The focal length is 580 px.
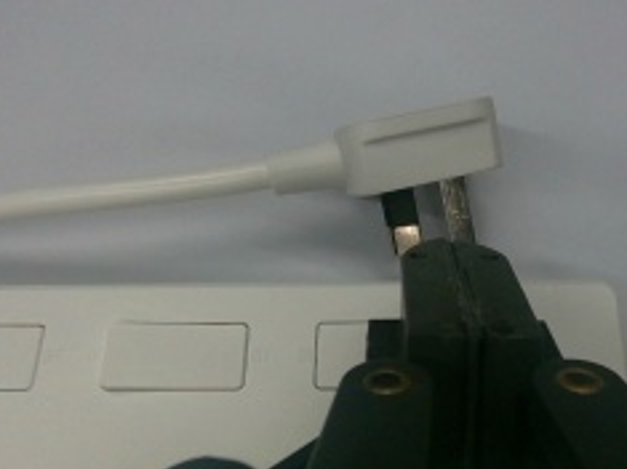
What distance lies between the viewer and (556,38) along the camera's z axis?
0.169m

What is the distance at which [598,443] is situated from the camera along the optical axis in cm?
5.6

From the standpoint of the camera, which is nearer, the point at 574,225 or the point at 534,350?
the point at 534,350

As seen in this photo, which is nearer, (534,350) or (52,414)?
(534,350)

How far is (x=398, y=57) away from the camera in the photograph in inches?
6.90

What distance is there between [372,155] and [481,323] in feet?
0.185

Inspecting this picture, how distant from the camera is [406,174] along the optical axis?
4.89 inches

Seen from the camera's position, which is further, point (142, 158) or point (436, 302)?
point (142, 158)

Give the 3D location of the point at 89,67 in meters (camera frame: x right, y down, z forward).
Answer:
(-0.068, -0.051, 0.192)

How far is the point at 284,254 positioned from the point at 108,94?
0.077 m

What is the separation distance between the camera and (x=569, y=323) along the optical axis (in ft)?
0.373

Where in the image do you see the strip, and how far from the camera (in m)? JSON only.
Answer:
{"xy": [102, 377], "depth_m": 0.126}

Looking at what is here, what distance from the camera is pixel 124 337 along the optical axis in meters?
0.129

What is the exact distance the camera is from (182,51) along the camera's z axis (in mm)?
189

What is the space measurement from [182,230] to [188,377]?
0.173 feet

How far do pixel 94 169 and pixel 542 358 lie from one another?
0.472 feet

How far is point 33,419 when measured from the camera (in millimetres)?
125

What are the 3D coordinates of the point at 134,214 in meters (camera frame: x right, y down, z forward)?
(-0.048, -0.005, 0.169)
